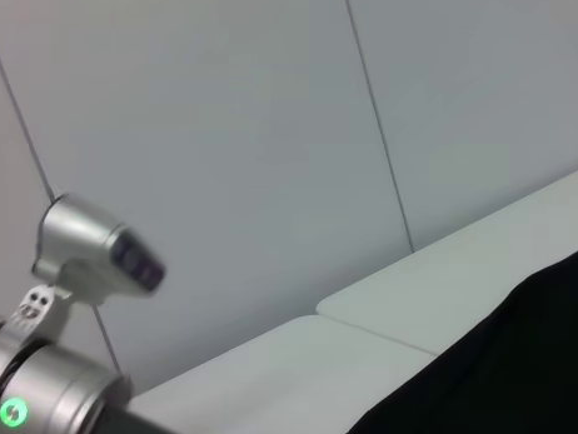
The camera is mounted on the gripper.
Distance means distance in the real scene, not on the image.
Euclidean the spot at (63,123)–the spot at (320,128) - 0.291 metres.
range to the pale panelled wall at (284,93) - 0.867 metres.
the spot at (320,128) distance from viewpoint - 0.894 metres.
depth at the spot at (78,345) - 0.817 metres.
